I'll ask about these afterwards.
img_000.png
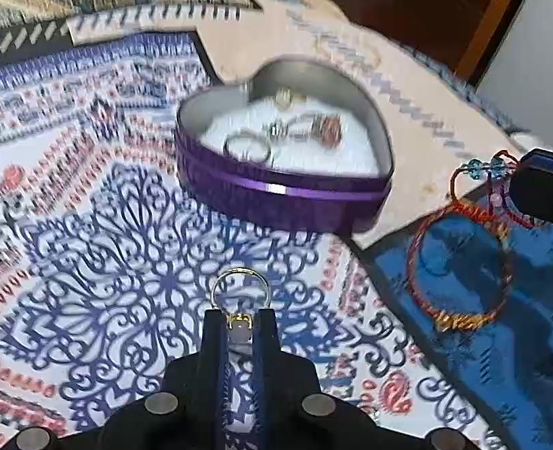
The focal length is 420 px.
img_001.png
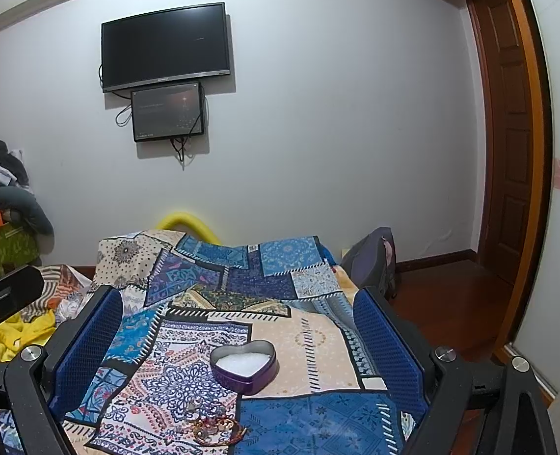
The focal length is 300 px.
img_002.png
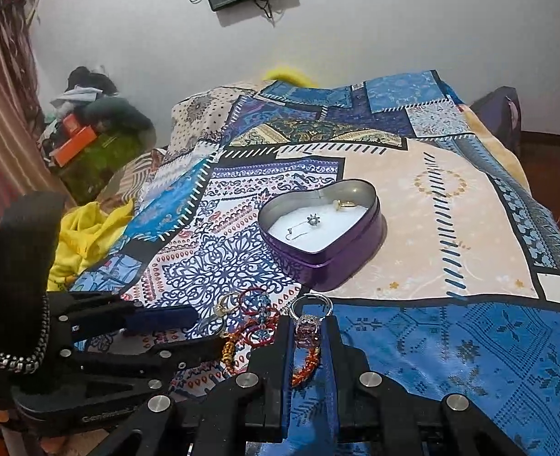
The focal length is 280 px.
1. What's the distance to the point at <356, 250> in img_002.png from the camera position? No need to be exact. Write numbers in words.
nineteen centimetres
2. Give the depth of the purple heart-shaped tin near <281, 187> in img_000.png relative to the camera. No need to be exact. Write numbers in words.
seventeen centimetres
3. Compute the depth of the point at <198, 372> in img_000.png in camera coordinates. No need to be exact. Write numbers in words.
nine centimetres
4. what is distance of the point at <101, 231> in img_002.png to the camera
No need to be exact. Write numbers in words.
fifty-four centimetres
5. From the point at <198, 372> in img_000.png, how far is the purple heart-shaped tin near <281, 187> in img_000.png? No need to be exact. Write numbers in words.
nine centimetres
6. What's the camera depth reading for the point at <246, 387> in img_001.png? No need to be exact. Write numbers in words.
thirty-seven centimetres
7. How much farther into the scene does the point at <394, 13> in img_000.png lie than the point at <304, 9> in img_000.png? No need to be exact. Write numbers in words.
one hundred forty-eight centimetres
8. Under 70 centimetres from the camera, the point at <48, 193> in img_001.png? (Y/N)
N
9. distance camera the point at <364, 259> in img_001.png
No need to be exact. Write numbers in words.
one hundred sixty-two centimetres
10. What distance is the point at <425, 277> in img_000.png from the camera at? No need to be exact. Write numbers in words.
seventeen centimetres
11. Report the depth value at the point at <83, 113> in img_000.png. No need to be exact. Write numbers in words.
twenty centimetres
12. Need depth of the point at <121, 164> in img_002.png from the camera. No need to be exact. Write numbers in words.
one hundred fifty-three centimetres
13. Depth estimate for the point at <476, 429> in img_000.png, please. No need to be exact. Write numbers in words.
thirteen centimetres
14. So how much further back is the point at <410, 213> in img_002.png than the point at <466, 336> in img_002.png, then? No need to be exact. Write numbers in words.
eleven centimetres
